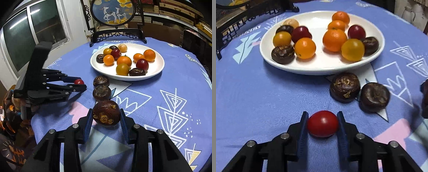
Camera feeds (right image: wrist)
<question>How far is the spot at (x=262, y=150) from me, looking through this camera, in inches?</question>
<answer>2.5 in.</answer>
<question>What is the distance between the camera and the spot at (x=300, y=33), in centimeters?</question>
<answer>Depth: 19.0 cm.</answer>
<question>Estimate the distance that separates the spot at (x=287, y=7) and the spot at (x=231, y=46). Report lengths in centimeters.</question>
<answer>About 30.6 cm.</answer>
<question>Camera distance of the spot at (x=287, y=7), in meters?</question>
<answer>Roughly 0.421 m.</answer>
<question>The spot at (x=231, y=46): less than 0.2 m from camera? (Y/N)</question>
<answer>N.</answer>
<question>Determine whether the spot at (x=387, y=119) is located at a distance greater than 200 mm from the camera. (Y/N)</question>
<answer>N.</answer>
